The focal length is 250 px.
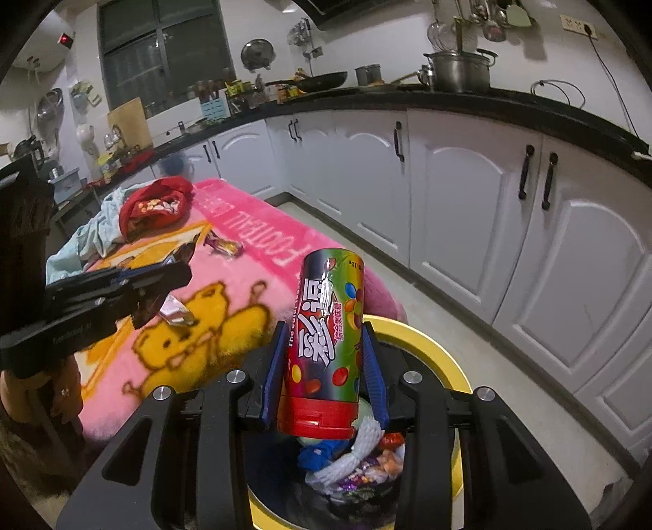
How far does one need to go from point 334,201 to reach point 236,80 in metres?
1.548

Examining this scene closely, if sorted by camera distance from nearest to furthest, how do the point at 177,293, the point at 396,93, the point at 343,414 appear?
1. the point at 343,414
2. the point at 177,293
3. the point at 396,93

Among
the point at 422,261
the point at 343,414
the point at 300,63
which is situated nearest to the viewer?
the point at 343,414

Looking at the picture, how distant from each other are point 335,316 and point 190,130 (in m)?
2.141

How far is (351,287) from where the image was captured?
0.117 metres

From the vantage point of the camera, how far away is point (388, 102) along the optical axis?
59.9cm

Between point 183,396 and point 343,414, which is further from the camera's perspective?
point 343,414

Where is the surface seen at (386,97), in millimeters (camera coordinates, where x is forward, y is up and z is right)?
(591, 496, 183)

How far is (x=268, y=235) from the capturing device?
0.397 meters

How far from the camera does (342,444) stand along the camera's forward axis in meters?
0.329

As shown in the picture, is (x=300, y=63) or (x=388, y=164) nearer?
(x=388, y=164)

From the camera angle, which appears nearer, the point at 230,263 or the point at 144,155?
the point at 230,263

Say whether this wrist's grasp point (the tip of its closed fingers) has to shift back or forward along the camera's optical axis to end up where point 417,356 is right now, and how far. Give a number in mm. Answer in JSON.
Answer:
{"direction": "forward", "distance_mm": 126}

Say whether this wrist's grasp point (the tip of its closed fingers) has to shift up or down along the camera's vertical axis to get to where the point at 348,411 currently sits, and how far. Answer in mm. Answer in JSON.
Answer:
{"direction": "down", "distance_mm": 24}

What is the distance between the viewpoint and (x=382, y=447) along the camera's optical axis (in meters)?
0.320

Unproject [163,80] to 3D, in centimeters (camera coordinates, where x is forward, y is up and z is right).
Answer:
(134.8, 160.5, -138.1)

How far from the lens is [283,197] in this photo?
1.810 meters

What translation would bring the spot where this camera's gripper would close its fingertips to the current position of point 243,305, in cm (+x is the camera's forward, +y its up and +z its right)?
(15.0, -0.9, -9.5)

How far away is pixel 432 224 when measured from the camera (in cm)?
72.3

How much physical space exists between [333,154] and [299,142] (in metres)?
0.326

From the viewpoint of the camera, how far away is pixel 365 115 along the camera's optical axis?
0.723 meters

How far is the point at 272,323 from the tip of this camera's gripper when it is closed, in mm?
150

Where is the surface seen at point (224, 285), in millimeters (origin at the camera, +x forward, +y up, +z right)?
(317, -24, -133)

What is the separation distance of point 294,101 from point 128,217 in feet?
3.368

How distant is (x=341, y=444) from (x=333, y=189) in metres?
1.088

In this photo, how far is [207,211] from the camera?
1.805 ft

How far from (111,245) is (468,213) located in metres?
0.980
